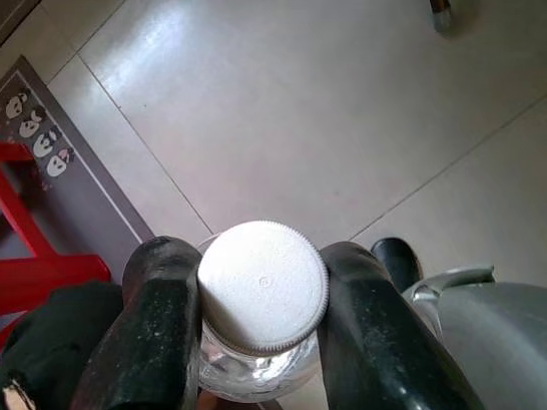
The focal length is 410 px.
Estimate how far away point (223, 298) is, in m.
0.08
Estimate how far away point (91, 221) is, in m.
0.77
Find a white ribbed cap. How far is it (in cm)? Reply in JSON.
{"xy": [262, 278], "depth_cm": 8.1}
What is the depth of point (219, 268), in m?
0.08
